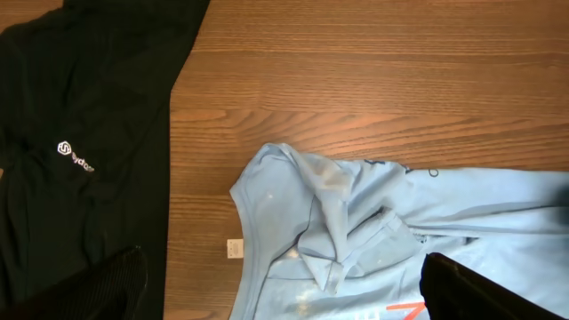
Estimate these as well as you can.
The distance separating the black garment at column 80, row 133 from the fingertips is 42 centimetres.
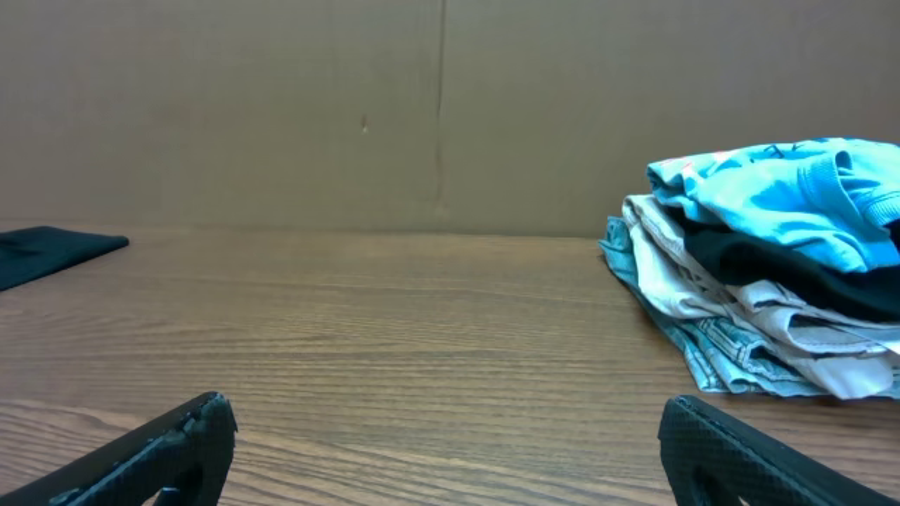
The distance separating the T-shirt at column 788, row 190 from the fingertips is 33 centimetres.
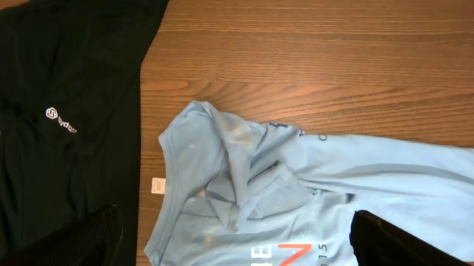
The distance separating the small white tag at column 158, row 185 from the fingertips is 34 centimetres.
